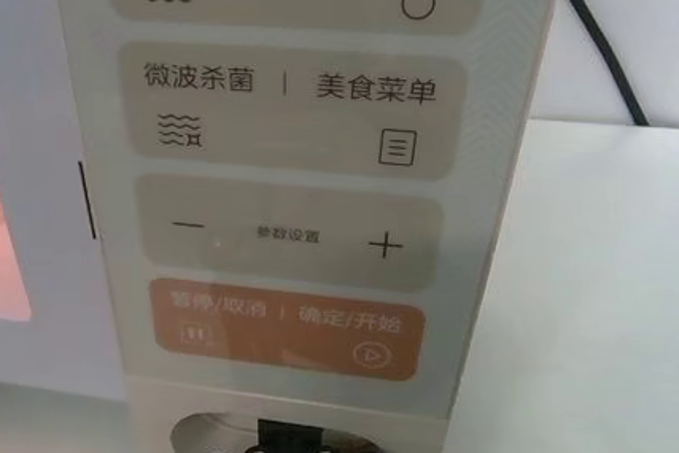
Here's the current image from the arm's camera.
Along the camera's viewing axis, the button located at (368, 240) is 120 mm out.
